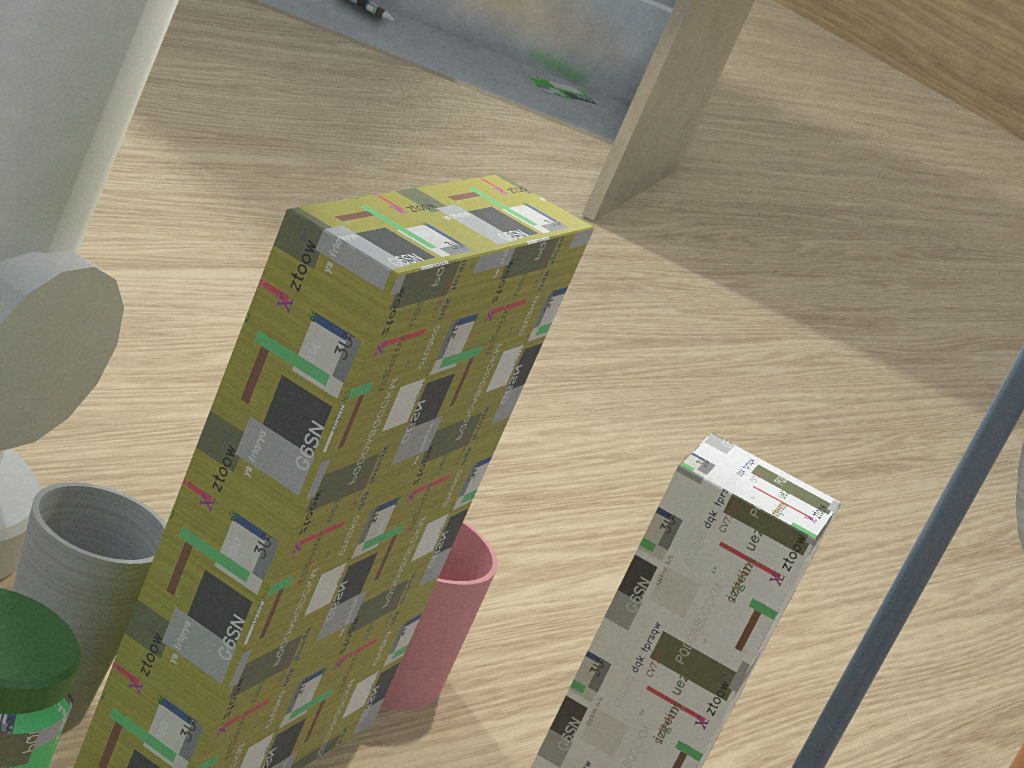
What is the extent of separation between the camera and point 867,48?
386.9 cm

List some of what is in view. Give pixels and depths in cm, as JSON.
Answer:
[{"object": "cup", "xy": [86, 576], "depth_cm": 87.3}]

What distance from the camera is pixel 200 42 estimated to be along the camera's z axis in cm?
205.6

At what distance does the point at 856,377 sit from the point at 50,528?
114.8 centimetres

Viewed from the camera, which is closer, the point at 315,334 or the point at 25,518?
the point at 315,334

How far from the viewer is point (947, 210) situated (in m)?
2.813

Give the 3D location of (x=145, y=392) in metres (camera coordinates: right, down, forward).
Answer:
(-0.239, 0.006, 1.274)

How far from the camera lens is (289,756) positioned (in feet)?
3.101

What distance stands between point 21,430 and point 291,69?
1.185m

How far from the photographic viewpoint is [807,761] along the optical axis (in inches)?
39.81

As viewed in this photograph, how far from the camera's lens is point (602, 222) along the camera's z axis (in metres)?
2.052

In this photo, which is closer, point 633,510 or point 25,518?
point 25,518

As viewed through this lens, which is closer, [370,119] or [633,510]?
[633,510]

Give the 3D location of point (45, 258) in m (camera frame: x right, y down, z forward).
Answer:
(-0.224, -0.060, 0.938)

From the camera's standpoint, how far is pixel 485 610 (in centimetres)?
119.3

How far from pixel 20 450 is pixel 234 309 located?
0.337 m

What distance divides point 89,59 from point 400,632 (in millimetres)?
322

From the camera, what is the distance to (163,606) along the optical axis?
2.759 ft
